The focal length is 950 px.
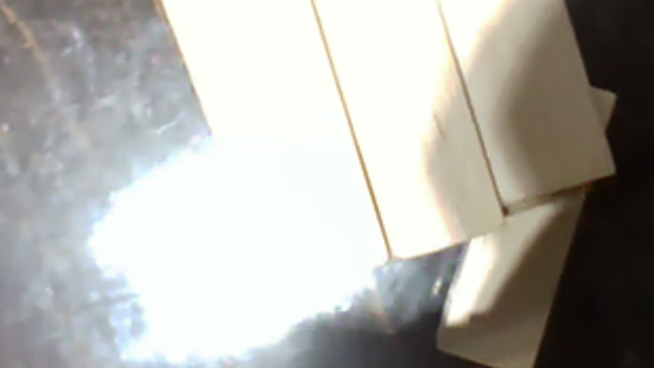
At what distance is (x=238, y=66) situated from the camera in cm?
20.0

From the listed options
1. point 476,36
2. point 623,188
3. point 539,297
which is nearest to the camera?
point 476,36

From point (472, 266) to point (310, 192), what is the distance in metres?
0.063

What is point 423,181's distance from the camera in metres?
0.198

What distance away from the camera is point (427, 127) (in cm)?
19.8

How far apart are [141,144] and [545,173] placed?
0.125 metres

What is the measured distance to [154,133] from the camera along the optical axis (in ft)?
0.897

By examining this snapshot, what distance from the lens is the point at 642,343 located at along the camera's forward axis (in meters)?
0.268

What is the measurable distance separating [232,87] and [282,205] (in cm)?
2.7

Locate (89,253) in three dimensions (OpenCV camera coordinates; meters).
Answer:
(-0.068, 0.020, 0.274)

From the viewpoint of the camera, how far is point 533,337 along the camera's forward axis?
24.2 cm

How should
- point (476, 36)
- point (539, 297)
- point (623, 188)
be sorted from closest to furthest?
1. point (476, 36)
2. point (539, 297)
3. point (623, 188)

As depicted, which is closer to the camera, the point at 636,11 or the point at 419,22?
the point at 419,22

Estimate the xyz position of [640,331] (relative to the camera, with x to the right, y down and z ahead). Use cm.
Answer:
(8.8, 4.2, 26.8)

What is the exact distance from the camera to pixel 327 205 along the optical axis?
19.9cm

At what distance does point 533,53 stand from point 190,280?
124mm

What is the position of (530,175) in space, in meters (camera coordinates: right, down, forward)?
(0.042, -0.002, 0.197)

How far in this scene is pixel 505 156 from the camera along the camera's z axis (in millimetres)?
197

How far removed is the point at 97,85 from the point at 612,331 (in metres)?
0.162

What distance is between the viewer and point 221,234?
27.3cm

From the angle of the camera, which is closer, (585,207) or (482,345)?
(482,345)

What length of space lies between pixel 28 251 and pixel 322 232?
4.49 inches
